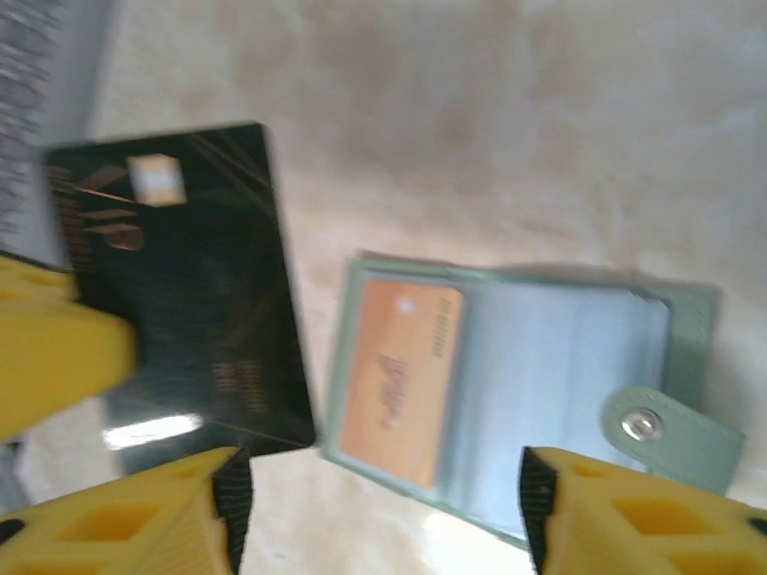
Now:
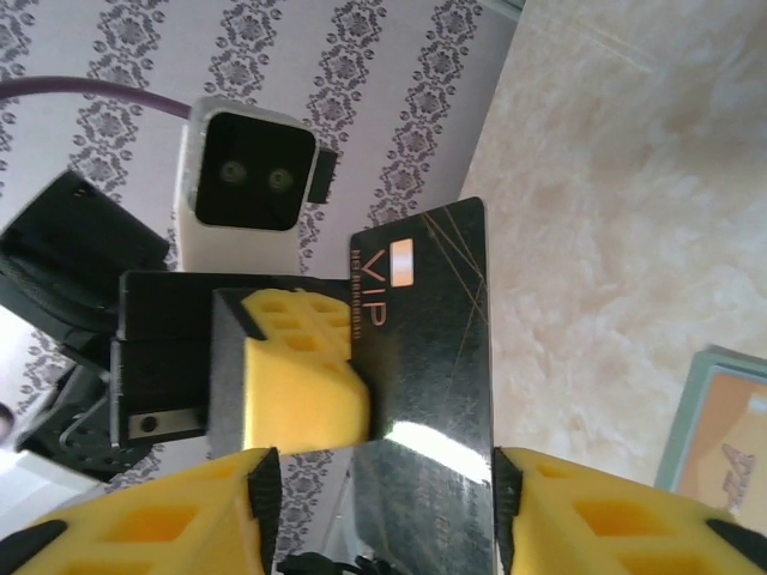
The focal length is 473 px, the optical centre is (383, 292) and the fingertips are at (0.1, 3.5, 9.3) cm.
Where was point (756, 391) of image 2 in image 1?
[403, 290]
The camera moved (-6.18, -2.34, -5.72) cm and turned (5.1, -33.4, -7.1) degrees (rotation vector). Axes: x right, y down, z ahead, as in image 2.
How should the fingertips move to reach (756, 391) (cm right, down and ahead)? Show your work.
Match in image 1: (403, 290)
Lens distortion: small, but there's too little parallax to triangulate reliably
Depth: about 23.5 cm
Right of the camera: about 18.8 cm
Down from the camera: about 5.0 cm
Offset = (right, down, depth) - fingertips = (18.8, 5.0, 23.5) - (0.1, 3.5, 9.3) = (18.7, 1.5, 14.2) cm
Would the fingertips close on that exact spot? no
